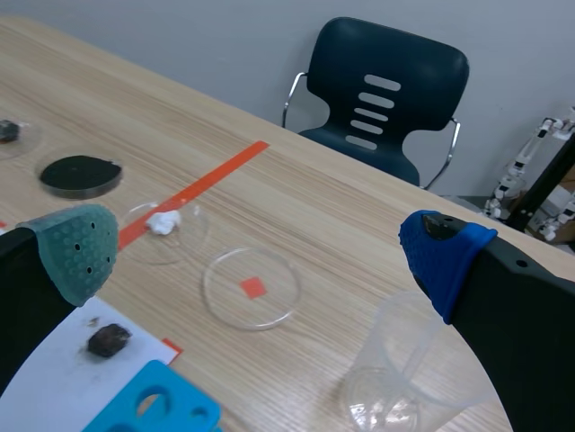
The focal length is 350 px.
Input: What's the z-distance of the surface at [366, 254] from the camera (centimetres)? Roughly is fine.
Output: 40 cm.
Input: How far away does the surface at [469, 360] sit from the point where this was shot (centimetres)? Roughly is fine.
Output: I'd say 22 cm.
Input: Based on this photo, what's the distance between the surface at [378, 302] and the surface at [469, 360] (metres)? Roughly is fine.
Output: roughly 0.13 m
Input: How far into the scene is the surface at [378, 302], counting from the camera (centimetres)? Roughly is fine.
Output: Somewhere near 35 cm.
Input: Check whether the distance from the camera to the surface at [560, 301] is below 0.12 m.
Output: yep
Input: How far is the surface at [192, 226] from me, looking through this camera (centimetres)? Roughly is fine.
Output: I'd say 38 cm.
